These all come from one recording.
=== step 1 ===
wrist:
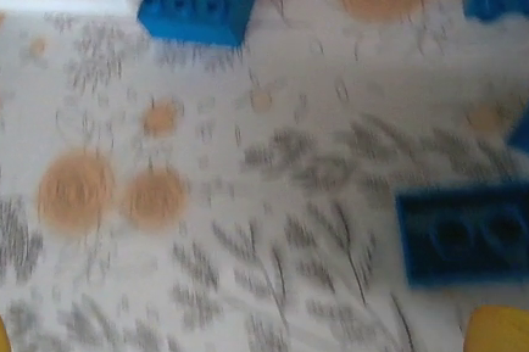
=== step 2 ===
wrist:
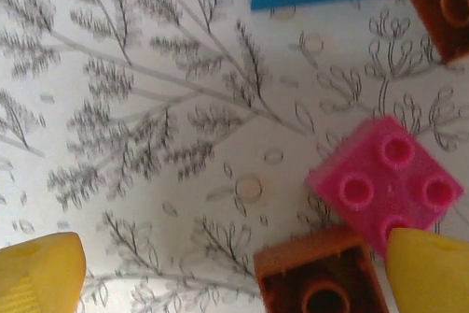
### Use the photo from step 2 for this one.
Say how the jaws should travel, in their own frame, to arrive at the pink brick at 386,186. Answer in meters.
Right: 0.043 m, then up: 0.009 m, then forward: 0.015 m.

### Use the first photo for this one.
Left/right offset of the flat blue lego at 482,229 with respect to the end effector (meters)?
Right: 0.080 m.

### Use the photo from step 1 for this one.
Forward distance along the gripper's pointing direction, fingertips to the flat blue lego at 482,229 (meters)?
0.058 m.

